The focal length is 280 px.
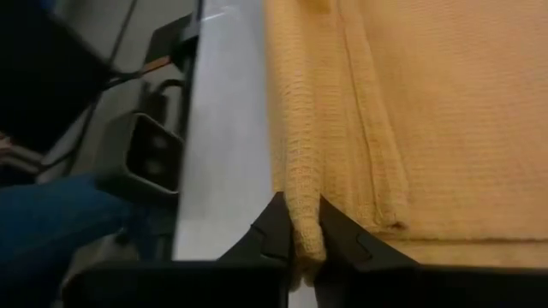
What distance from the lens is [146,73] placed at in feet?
6.25

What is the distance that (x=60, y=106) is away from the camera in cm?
189.8

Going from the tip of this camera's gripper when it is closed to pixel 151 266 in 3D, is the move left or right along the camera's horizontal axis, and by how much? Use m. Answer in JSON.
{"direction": "left", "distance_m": 0.026}

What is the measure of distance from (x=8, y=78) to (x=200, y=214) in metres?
2.19

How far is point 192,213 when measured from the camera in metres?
0.17

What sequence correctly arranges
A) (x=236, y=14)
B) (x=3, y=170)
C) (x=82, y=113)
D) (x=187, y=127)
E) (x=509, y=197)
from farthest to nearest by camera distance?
1. (x=82, y=113)
2. (x=3, y=170)
3. (x=236, y=14)
4. (x=187, y=127)
5. (x=509, y=197)

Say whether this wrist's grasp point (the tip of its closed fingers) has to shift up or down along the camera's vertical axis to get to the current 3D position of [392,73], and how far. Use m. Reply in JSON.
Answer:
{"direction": "up", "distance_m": 0.067}

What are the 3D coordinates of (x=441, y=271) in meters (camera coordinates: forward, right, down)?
(0.035, 0.021, 0.015)

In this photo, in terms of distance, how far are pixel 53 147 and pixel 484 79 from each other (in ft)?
8.15

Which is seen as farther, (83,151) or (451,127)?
(83,151)

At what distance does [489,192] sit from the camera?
0.12 m

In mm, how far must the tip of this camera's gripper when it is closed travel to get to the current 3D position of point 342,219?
30

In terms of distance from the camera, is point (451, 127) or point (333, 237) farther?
point (451, 127)

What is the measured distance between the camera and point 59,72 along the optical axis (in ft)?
5.92

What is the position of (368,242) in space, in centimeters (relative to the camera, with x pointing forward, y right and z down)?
(6.7, 2.3, 2.1)

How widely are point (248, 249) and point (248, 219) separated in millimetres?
91

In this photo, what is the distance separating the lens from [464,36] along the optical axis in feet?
0.52

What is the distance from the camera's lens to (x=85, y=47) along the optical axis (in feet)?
6.04

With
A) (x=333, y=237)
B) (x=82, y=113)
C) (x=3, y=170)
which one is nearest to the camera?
(x=333, y=237)

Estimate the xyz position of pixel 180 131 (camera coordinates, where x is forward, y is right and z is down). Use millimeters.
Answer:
(205, -70, -18)

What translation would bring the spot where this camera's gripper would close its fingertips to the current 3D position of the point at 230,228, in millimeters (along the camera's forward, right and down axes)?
(44, -35, 22)

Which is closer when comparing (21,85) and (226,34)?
(226,34)

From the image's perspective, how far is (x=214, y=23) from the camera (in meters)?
0.26

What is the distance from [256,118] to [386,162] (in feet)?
0.28

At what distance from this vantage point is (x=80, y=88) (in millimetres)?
1939

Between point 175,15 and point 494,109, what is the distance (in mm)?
2374

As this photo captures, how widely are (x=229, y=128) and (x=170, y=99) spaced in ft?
0.22
